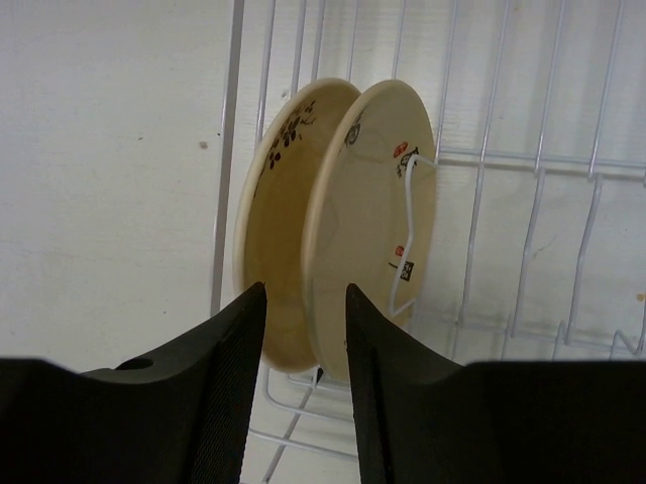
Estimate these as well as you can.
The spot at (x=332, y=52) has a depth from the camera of 278 millimeters.
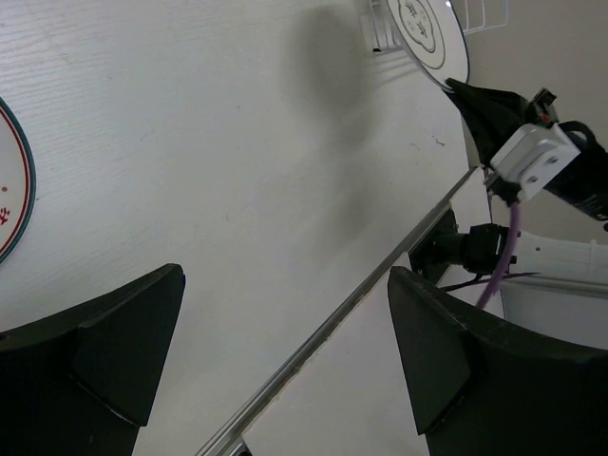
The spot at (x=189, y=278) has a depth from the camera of 374 millimeters.
